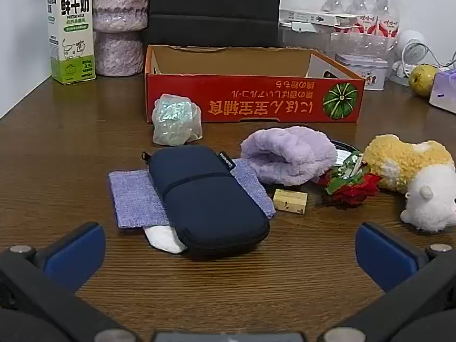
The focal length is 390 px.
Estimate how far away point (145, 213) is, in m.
0.31
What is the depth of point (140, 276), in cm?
26.9
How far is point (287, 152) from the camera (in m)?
0.35
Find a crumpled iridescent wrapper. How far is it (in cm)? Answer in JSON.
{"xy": [175, 119], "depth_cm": 45.5}
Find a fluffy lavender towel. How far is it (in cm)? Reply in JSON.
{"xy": [289, 157], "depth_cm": 35.2}
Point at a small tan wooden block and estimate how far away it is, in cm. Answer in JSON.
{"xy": [291, 200], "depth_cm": 35.8}
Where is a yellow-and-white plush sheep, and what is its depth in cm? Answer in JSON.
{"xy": [425, 181], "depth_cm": 33.6}
